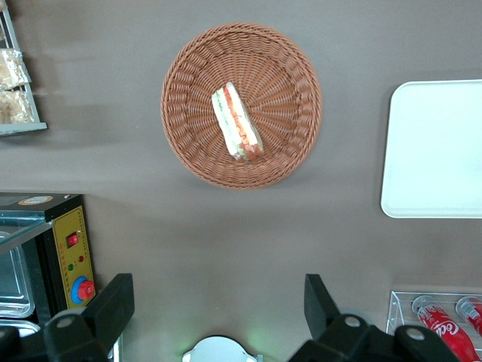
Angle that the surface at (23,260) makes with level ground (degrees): 11 deg
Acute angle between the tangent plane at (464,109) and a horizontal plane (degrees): 0 deg
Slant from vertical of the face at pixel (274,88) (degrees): 87 deg
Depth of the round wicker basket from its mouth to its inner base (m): 0.046m
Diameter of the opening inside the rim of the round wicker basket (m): 0.276m
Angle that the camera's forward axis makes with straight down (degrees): 15 deg
